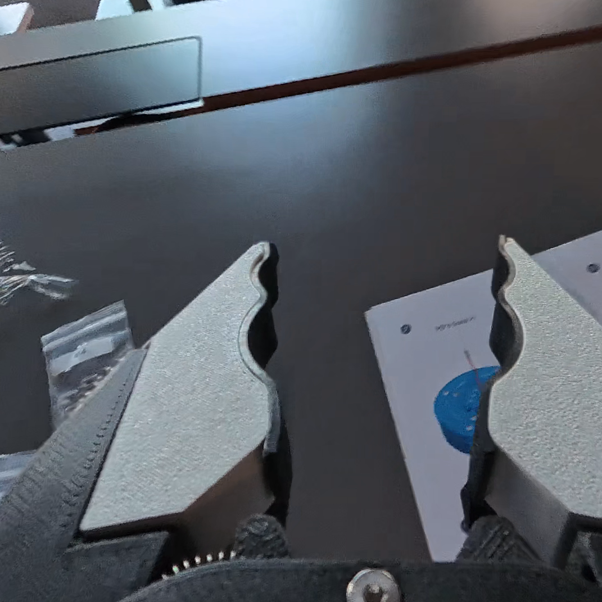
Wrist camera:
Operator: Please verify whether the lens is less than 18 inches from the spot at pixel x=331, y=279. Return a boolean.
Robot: true
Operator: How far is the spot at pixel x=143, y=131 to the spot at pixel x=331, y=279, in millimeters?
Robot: 200
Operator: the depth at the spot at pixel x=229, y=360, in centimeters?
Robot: 9.3
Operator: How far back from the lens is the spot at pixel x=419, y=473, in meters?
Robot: 0.184
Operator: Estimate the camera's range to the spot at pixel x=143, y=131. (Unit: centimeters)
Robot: 35.2
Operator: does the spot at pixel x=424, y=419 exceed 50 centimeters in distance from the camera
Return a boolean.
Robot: false
